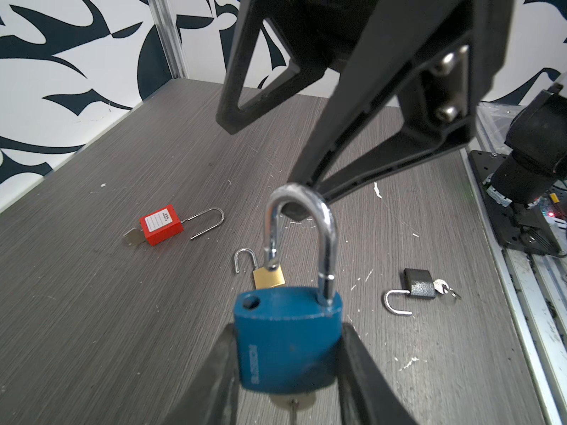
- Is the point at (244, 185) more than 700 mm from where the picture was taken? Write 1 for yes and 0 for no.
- 0
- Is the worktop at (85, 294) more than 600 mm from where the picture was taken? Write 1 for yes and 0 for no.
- 0
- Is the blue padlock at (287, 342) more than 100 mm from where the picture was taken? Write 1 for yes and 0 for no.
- 0
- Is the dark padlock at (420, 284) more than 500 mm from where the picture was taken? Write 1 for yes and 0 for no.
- 0
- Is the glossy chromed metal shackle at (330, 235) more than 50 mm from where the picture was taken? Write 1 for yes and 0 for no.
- 1
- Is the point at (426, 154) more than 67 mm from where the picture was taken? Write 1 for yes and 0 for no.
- 1
